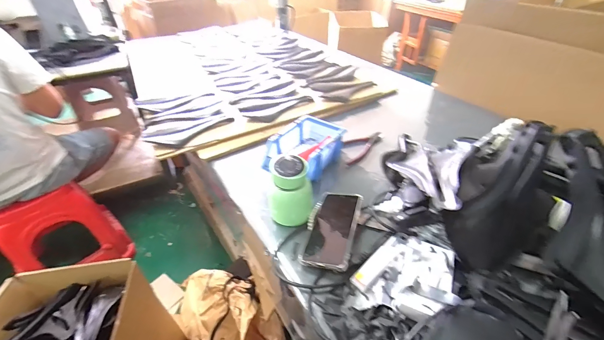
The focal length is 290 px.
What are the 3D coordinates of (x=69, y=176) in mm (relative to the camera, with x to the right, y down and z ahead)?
(-957, 28, 1175)

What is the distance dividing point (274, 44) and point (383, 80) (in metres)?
0.66

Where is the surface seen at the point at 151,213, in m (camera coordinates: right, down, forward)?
(-0.888, 0.255, 1.687)

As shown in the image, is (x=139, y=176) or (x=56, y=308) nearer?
(x=56, y=308)

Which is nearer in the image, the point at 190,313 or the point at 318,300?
the point at 318,300

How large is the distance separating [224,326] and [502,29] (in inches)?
53.17

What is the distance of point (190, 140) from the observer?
74.6 centimetres

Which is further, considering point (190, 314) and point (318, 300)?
point (190, 314)

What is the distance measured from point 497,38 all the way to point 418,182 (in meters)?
0.74

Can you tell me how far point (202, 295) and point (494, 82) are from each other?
1294 millimetres

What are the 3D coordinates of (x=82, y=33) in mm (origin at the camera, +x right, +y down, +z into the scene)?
(-1293, -804, 1686)

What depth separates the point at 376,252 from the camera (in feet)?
1.53

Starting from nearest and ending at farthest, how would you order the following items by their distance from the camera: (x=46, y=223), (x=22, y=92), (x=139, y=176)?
(x=22, y=92) → (x=46, y=223) → (x=139, y=176)

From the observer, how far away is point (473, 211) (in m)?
0.44

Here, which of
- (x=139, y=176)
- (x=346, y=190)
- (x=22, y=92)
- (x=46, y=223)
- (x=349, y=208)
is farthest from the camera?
(x=139, y=176)

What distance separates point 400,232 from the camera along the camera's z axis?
19.42 inches

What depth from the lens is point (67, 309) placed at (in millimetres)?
694

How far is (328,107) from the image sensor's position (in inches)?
34.14

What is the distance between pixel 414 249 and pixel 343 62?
93.0 cm

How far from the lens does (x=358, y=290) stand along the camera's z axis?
0.44 meters

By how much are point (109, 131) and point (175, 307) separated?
956 mm

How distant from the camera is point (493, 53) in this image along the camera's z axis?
3.146 ft

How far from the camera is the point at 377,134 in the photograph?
0.77 m
